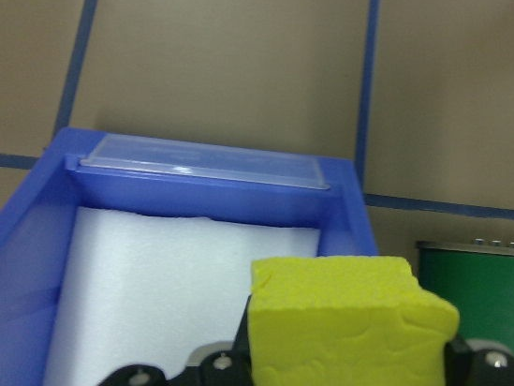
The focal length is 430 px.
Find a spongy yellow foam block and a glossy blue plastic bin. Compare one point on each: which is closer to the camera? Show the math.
Spongy yellow foam block: pixel (335, 320), depth: about 11.8 cm
Glossy blue plastic bin: pixel (144, 175), depth: about 29.2 cm
Depths: 11.8 < 29.2
Closer: spongy yellow foam block
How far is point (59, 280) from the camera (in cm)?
29.4
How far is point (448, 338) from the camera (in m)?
0.12
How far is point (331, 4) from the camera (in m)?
0.42
